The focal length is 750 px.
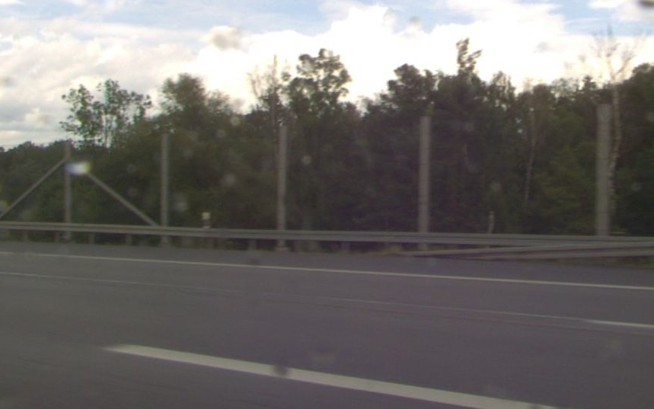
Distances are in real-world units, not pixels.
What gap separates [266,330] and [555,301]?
433 centimetres

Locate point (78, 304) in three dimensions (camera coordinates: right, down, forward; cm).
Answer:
(-347, 135, 1102)

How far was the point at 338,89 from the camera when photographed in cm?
6618

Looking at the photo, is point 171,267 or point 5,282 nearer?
point 5,282

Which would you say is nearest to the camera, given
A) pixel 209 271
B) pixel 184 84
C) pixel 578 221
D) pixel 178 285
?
pixel 178 285

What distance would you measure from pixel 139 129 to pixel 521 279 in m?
47.6

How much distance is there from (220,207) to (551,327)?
1998 inches

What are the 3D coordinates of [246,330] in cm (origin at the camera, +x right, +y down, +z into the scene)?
(-88, 136, 852)

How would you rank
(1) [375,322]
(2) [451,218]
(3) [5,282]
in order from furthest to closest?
(2) [451,218] > (3) [5,282] > (1) [375,322]

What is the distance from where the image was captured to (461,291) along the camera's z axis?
11766 mm

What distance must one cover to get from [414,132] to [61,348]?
46.6 m

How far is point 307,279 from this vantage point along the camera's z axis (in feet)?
45.4

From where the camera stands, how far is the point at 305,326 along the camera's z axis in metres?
8.64

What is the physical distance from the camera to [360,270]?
15730 millimetres

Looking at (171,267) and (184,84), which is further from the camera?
(184,84)

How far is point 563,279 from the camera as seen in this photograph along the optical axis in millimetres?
13543

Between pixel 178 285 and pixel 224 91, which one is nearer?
pixel 178 285

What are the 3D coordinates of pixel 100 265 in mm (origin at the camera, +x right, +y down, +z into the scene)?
(-4982, 1301, 17365)

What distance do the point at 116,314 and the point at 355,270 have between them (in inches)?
267

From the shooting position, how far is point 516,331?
8.09m

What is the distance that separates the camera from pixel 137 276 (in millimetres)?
15007

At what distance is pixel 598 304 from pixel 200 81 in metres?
53.1

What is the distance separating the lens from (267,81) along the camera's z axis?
2715 inches
